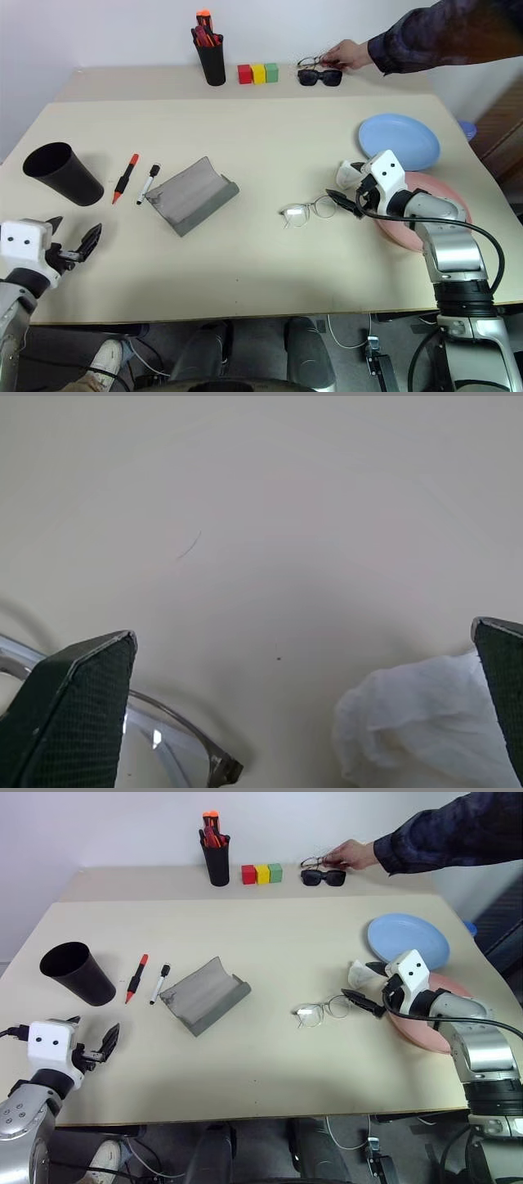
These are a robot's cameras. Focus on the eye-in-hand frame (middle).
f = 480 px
the spot at (202, 707) z-depth:
15.1 centimeters
the spot at (50, 618) z-depth:
16.1 centimeters
the spot at (181, 574) z-depth:
18.3 centimeters
the spot at (358, 700) z-depth:
15.0 centimeters
the spot at (437, 746) z-depth:
14.4 centimeters
the spot at (438, 771) z-depth:
14.1 centimeters
the spot at (356, 710) distance from viewpoint:
14.9 centimeters
